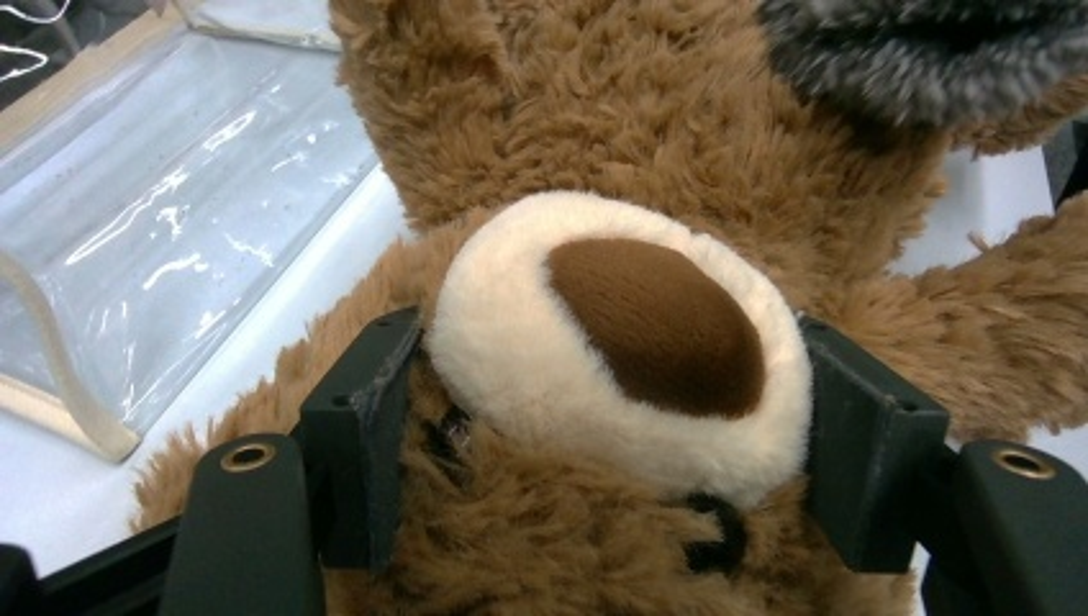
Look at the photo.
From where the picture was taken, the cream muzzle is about 81 mm away.
